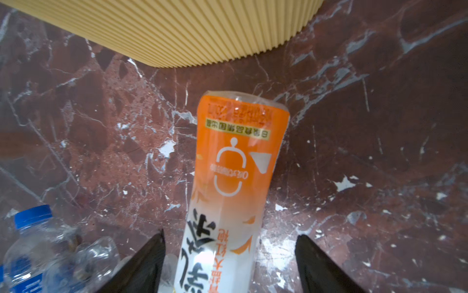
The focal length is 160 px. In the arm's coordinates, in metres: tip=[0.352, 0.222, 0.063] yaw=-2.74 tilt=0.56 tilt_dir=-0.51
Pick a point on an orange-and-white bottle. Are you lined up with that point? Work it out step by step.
Orange-and-white bottle: at (237, 157)
Spot straight below the gripper: (228, 238)
Offset right in the image ≈ 0.007 m
Offset up in the image ≈ 0.046 m
Image right, in the arm's axes = (cos(yaw), sin(yaw)) = (cos(-2.74), sin(-2.74)) = (-0.920, -0.391)
Image up, in the arm's axes = (-sin(yaw), cos(yaw)) = (0.391, -0.920)
Move = offset right × image right + offset up × image up = 0.007 × (-0.920, -0.391) + 0.046 × (0.391, -0.920) = (0.012, -0.045) m
Goal = tip + move = (0.352, 0.222) + (0.012, -0.045) = (0.364, 0.177) m
Length of the move = √(0.012² + (-0.045)²) = 0.047 m
Lined up (within 0.02 m)? 0.047 ≥ 0.02, so no
